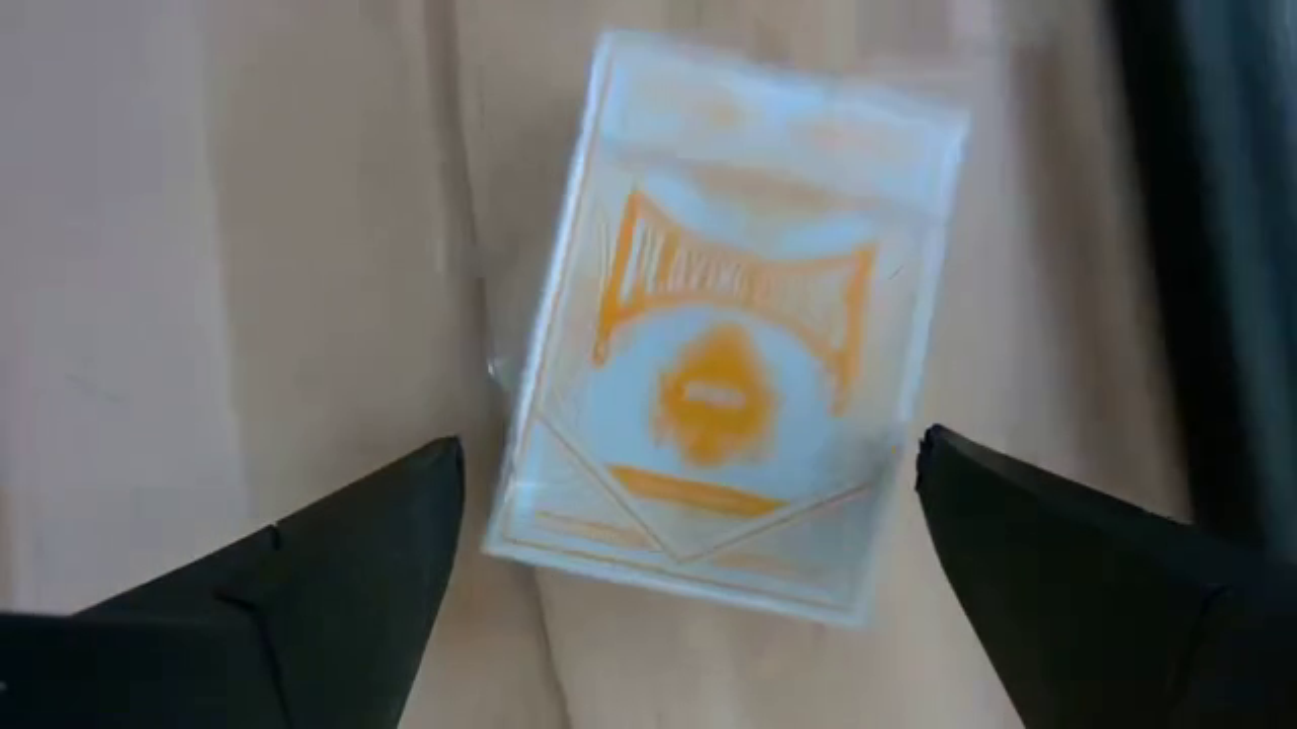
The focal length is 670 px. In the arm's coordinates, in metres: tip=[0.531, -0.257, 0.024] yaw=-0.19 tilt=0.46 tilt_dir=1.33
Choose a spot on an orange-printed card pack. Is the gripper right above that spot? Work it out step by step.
Orange-printed card pack: at (728, 430)
Spot straight below the gripper: (708, 474)
Error right in the image ≈ 0.004 m
Error up in the image ≈ 0.008 m
Image right, in the arm's axes = (cos(yaw), sin(yaw)) = (cos(-0.19), sin(-0.19)) = (0.982, -0.189)
Image up, in the arm's axes = (-sin(yaw), cos(yaw)) = (0.189, 0.982)
Move = error right × image right + error up × image up = 0.004 × (0.982, -0.189) + 0.008 × (0.189, 0.982) = (0.005, 0.007) m
Goal = tip + move = (0.531, -0.257) + (0.005, 0.007) = (0.536, -0.250) m
Length of the move = √(0.005² + 0.007²) = 0.009 m
Lined up (within 0.02 m)? 0.009 < 0.02, so yes
